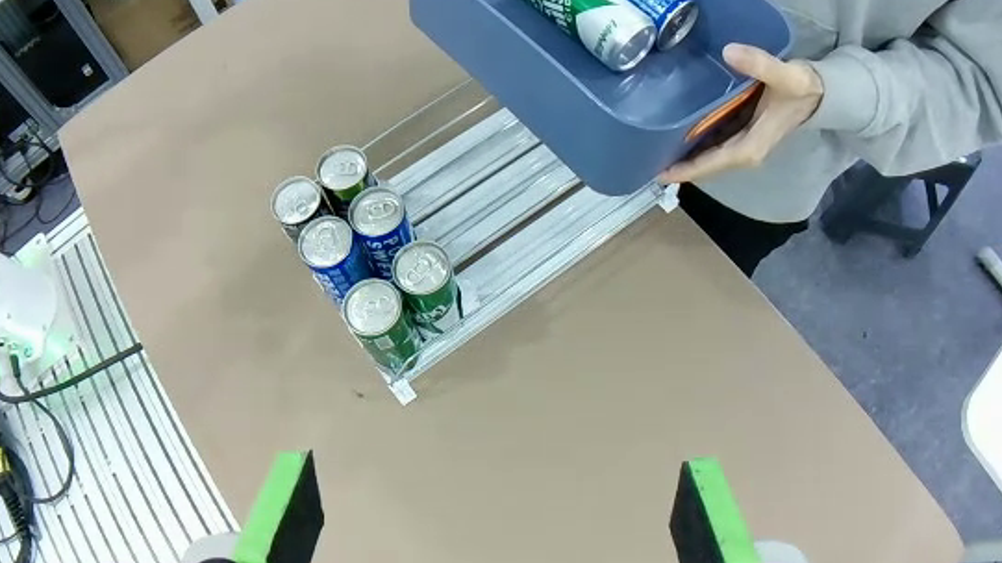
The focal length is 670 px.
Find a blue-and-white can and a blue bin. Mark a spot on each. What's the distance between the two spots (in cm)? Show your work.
Blue-and-white can: pixel (378, 217), depth ≈ 59.4 cm
Blue bin: pixel (617, 128), depth ≈ 40.0 cm
Difference in the image plane ≈ 18.2 cm
Depth difference = 59.4 - 40.0 = 19.4 cm
Total distance = √(difference in the image plane² + depth difference²) = √(18.2² + 19.4²) = 26.6 cm
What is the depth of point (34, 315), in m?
0.829
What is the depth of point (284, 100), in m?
0.831
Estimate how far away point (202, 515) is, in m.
0.765
